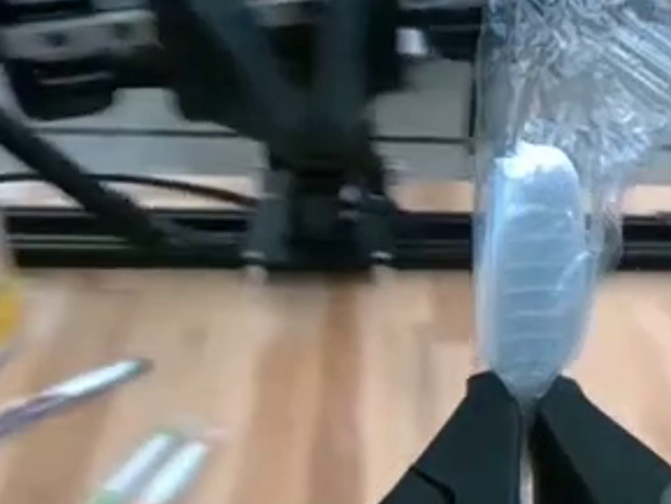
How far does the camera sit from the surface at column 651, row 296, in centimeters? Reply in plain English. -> The camera is separated from the surface at column 651, row 296 by 62.0 centimeters.
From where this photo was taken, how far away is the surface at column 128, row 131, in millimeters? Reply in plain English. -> The depth of the surface at column 128, row 131 is 3092 millimeters.
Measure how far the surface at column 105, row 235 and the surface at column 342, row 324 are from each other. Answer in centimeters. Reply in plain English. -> The distance of the surface at column 105, row 235 from the surface at column 342, row 324 is about 22.9 centimeters.
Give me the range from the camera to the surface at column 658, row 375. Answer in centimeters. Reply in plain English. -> The estimated depth of the surface at column 658, row 375 from the camera is 53.2 centimeters.
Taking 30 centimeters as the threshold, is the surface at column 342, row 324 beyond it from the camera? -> yes
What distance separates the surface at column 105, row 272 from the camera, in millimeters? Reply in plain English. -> The surface at column 105, row 272 has a depth from the camera of 663 millimeters.
